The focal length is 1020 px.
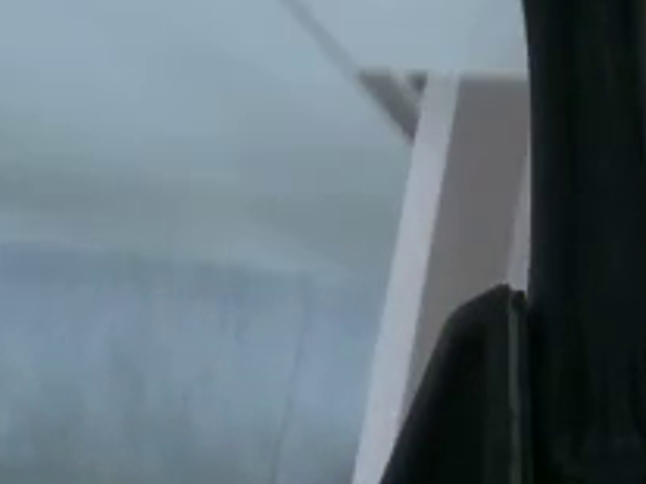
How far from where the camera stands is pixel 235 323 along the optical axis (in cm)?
118.9

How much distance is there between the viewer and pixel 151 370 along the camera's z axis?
47.72 inches

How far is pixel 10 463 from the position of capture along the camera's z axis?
4.090 feet

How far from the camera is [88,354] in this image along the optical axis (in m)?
1.247

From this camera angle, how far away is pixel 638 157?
14.3cm

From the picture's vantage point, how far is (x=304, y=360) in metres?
1.145

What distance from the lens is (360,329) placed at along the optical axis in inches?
44.35
